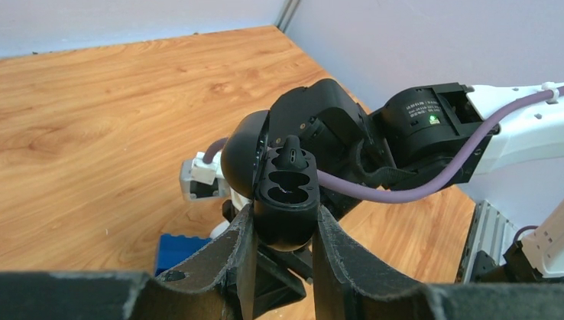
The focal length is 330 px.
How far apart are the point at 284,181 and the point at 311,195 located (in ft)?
0.048

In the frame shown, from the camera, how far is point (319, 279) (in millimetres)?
108

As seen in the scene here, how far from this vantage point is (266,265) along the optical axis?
0.946 ft

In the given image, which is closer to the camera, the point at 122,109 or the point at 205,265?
the point at 205,265

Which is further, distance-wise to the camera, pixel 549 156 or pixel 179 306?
pixel 549 156

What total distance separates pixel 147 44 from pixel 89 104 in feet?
0.656

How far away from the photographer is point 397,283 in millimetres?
69

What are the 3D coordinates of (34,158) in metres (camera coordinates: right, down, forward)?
(-0.289, -0.002, 0.388)

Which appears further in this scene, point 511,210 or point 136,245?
point 511,210

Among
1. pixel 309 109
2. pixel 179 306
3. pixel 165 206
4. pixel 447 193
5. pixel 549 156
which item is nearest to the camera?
pixel 179 306

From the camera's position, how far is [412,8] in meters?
0.769

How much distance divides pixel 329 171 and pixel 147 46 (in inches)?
20.09

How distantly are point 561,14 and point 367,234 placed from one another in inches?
22.31

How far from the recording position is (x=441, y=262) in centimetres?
59.2

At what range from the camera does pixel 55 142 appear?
0.413 m

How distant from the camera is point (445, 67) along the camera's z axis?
76.9 centimetres

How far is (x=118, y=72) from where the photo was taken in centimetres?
54.1

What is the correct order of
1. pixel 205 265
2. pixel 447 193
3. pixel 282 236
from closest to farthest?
1. pixel 205 265
2. pixel 282 236
3. pixel 447 193

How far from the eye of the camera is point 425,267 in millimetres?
562

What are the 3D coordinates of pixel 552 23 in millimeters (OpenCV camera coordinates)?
(527, -266, 635)

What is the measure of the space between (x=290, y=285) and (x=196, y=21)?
60.4 centimetres

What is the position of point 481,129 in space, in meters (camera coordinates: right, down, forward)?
(0.146, -0.022, 0.238)

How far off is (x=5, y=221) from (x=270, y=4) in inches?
29.76
